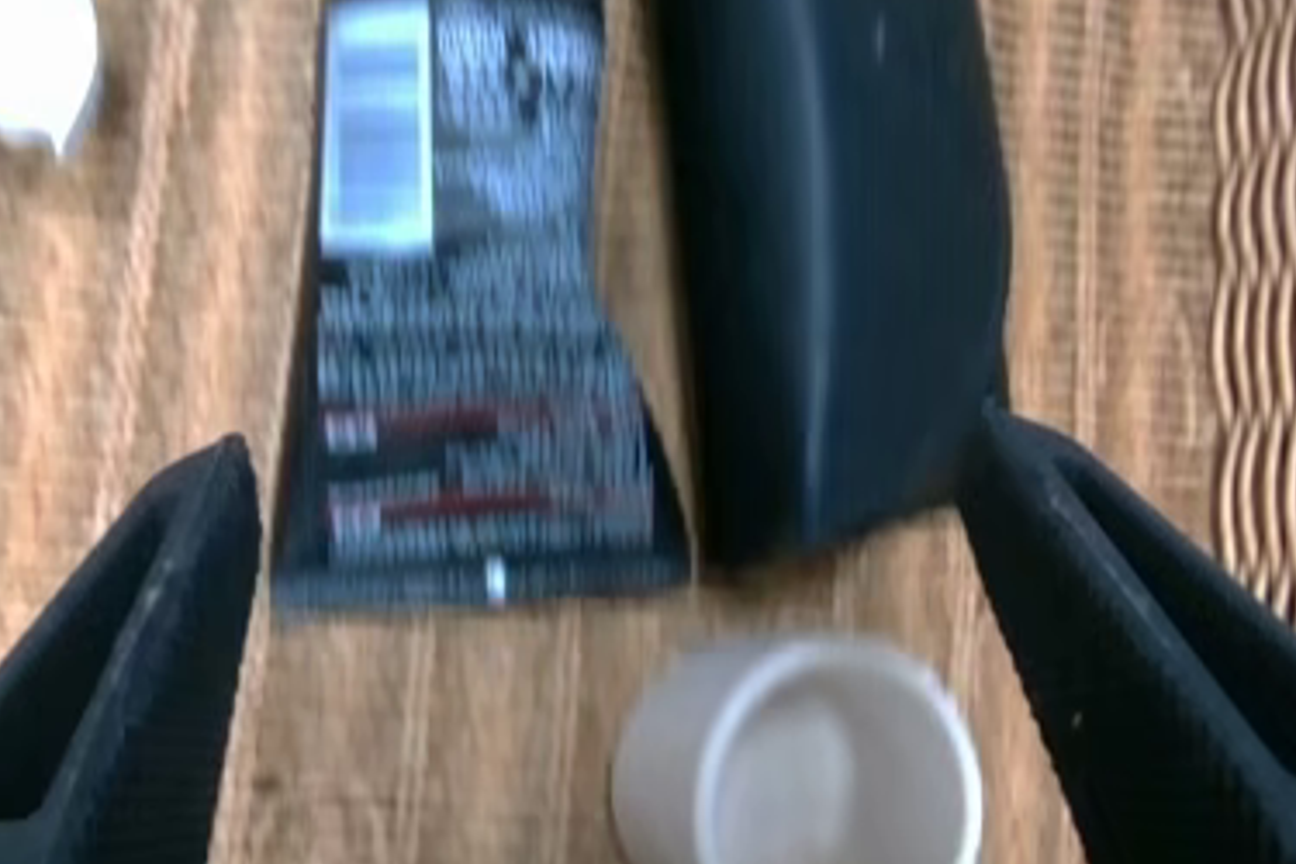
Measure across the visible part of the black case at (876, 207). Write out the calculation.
Real span ≈ 6.3 cm
Edge pixels: (679, 226), (1006, 196)
Apparent span = √((1006 − 679)² + (226 − 196)²) = 328 px
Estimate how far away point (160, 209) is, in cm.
20.3
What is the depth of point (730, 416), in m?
0.202
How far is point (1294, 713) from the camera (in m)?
0.078
